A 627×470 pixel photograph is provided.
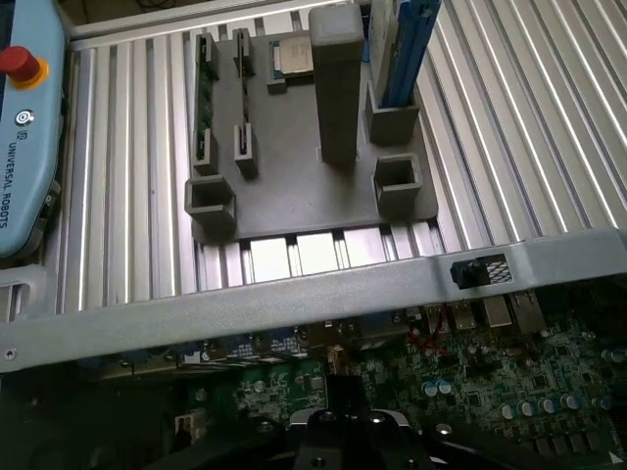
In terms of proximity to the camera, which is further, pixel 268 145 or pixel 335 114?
pixel 268 145

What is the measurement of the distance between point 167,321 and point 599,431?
27.2cm

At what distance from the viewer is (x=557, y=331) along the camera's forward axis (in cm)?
26.4

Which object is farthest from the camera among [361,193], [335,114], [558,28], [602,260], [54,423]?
[558,28]

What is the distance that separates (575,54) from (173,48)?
40.6 centimetres

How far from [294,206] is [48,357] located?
0.22m

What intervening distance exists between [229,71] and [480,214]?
0.27 meters

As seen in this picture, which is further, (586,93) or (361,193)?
(586,93)

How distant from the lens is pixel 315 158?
0.34m

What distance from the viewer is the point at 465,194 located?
0.33m

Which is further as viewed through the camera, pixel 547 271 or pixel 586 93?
pixel 586 93

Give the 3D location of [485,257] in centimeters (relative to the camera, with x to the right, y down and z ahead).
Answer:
(6.0, 0.6, 13.4)

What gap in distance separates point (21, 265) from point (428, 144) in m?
0.37

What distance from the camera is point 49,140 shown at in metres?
0.33

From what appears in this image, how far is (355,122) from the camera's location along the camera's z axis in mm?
289

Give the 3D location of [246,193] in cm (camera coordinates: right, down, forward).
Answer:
(-5.8, -4.0, 33.7)

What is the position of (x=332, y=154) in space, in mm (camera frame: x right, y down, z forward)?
(17, -73, 330)

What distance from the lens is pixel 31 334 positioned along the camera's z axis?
13.5 cm

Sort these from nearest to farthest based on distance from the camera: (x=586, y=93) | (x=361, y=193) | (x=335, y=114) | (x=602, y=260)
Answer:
(x=602, y=260) < (x=335, y=114) < (x=361, y=193) < (x=586, y=93)

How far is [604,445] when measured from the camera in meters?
0.24

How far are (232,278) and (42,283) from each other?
0.15m

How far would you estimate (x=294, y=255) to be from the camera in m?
0.32

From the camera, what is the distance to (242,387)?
269 millimetres
